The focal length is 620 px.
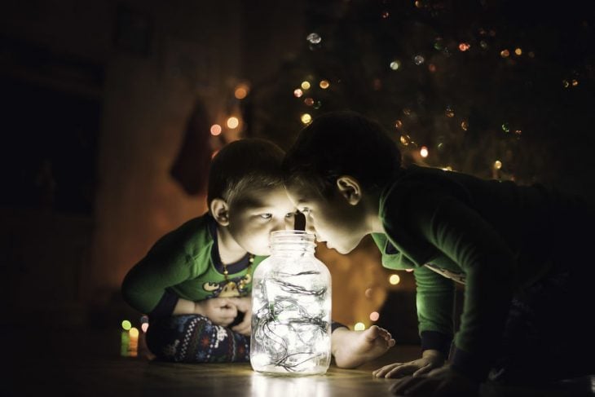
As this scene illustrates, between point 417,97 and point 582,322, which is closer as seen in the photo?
point 582,322

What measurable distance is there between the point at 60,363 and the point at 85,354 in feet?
0.70

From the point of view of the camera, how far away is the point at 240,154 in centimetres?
135

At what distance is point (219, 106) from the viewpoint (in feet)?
14.1

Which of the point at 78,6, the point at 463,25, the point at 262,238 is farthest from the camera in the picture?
the point at 78,6

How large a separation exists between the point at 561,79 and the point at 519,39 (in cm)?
17

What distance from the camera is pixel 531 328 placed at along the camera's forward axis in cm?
108

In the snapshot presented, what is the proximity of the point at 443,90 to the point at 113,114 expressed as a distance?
2352mm

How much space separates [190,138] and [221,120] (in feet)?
1.12

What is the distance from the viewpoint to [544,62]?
5.73ft

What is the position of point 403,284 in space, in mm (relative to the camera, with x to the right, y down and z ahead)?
(364, 298, 2146)

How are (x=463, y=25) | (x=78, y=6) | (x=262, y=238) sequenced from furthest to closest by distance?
(x=78, y=6) > (x=463, y=25) > (x=262, y=238)

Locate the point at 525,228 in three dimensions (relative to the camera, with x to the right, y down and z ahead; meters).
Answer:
(0.40, 0.05, 1.08)

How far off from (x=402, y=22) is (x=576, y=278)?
1.13m

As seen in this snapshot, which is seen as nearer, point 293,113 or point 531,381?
point 531,381

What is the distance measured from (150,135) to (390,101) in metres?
2.30

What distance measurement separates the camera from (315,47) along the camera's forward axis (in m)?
2.11

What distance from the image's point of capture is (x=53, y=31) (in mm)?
3385

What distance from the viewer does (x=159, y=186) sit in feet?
13.1

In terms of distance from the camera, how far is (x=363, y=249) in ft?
6.96

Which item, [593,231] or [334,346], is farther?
[334,346]

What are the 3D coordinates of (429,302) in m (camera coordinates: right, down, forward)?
(0.27, 0.21, 1.25)

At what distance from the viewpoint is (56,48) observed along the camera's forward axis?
337 centimetres
